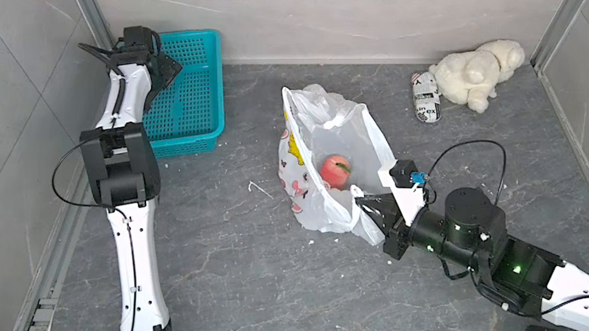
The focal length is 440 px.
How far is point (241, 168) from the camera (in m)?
1.027
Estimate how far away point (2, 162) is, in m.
0.828
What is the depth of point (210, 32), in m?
1.167
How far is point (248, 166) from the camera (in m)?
1.029
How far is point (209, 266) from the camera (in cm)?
88.4
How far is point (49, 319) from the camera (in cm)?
82.3
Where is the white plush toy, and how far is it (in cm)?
(467, 78), 106.0 cm
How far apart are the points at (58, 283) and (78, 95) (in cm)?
39.5
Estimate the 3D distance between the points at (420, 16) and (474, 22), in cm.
14.8
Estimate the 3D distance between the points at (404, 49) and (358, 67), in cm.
14.2
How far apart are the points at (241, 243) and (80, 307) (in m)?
0.319
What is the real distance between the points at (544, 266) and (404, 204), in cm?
18.5
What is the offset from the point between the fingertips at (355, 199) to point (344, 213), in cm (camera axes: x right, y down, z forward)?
-1.6, 3.0, 2.8
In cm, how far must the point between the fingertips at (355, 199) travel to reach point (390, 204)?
9.5
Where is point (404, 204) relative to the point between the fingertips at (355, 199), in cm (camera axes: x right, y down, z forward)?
6.0, -1.3, -9.0
